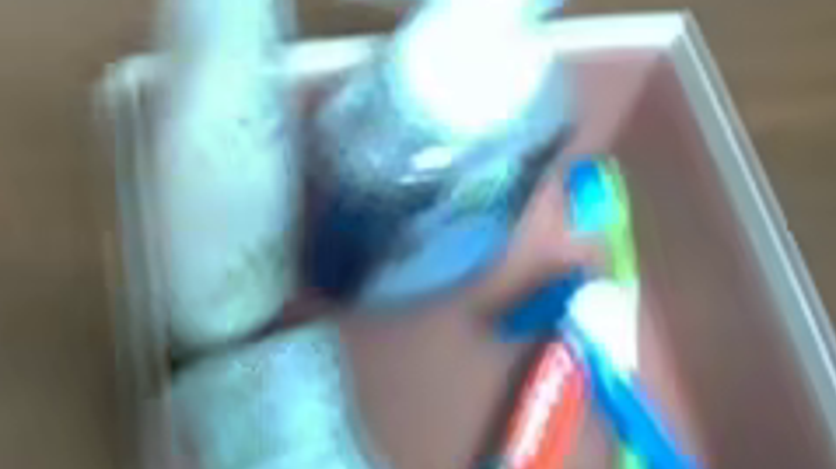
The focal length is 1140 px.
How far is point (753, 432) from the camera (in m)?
0.36
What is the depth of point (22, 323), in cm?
39.6
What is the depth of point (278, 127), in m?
0.28
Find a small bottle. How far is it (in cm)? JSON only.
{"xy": [445, 120], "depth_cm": 31.9}
